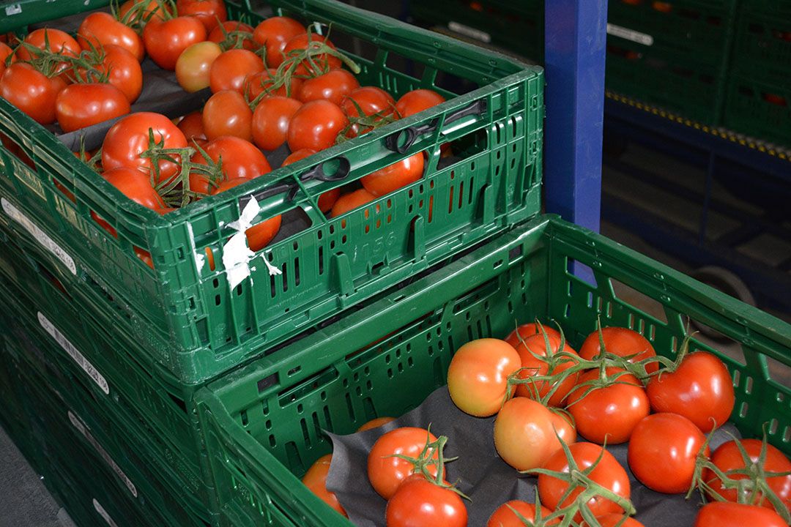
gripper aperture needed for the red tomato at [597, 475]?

0.073 metres.

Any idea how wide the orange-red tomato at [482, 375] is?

0.072 metres.

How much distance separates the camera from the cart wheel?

1.935 metres.

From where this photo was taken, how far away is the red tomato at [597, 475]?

1.065 metres.

